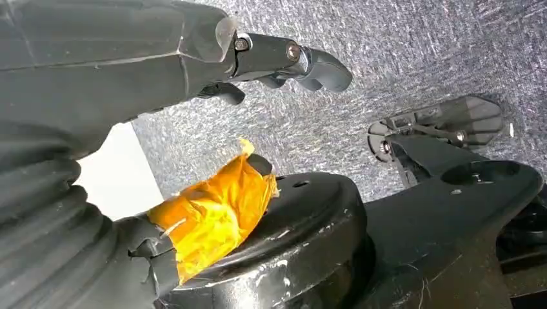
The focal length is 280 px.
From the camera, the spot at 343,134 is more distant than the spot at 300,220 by 65.3 cm.
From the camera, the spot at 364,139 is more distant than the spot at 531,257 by 56.9 cm.
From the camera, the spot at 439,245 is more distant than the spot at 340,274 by 2.3 cm.
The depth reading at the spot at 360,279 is 12.2 cm.
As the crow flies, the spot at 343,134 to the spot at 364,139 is 6.2 cm.
